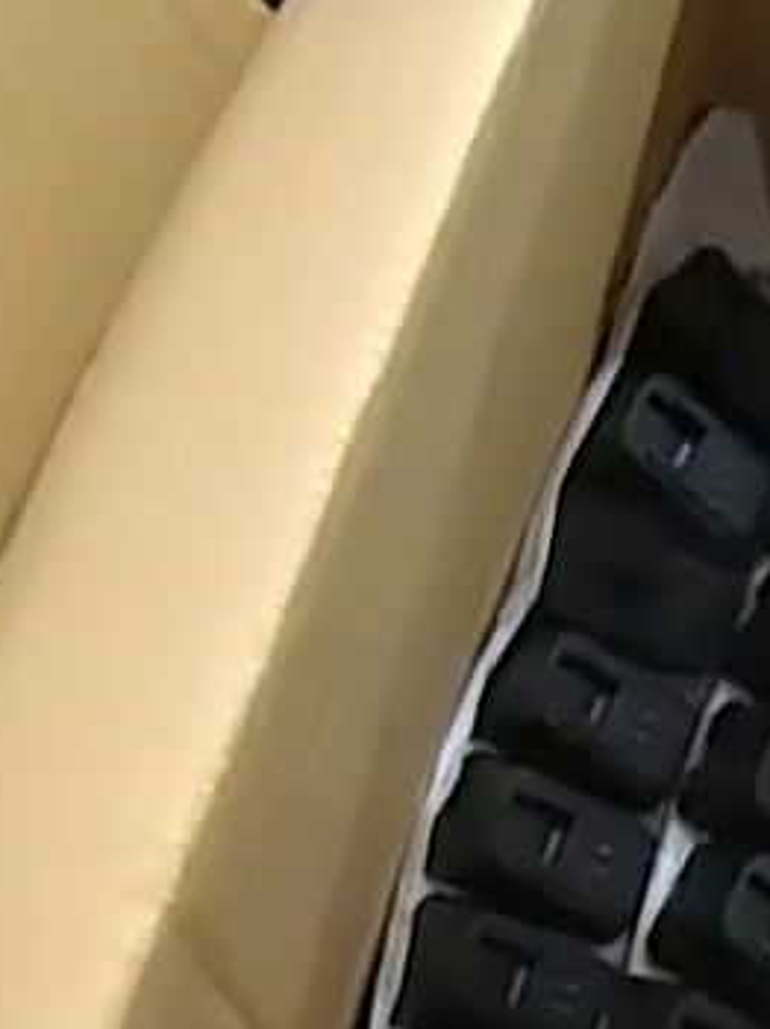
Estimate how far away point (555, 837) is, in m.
0.572
